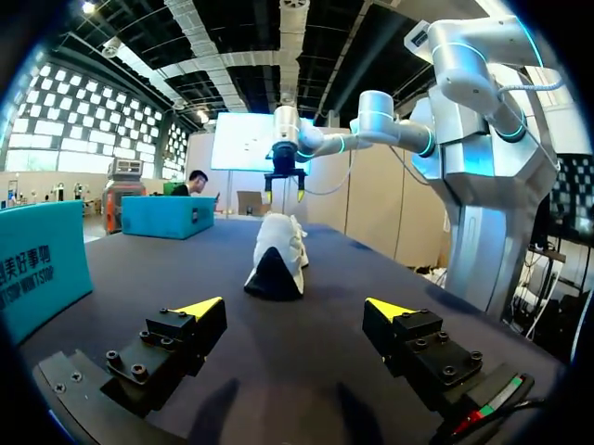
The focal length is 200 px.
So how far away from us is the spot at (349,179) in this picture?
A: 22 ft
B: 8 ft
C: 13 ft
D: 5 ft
B

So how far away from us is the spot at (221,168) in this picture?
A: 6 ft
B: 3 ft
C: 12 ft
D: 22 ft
A

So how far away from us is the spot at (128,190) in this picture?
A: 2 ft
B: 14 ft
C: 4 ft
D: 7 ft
D

